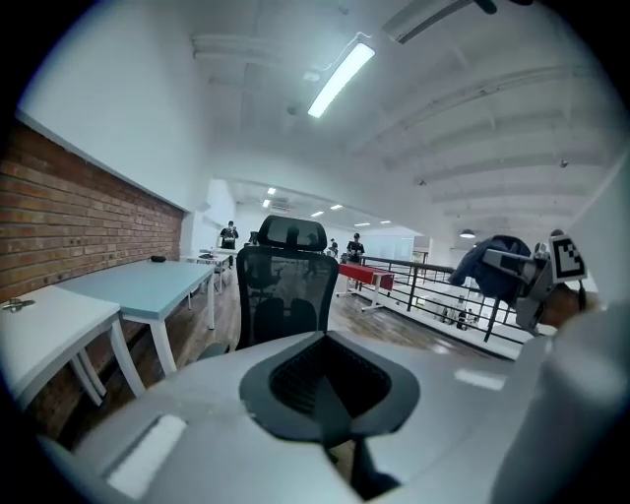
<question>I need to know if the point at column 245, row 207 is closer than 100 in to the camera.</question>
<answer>No.</answer>
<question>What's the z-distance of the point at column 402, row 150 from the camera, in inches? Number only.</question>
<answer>104.0</answer>
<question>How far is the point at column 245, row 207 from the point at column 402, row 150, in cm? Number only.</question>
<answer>505.0</answer>
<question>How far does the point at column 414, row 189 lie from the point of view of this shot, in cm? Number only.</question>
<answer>407.4</answer>
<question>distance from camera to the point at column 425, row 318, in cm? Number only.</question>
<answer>217.5</answer>
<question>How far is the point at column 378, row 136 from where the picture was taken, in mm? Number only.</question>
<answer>2378</answer>
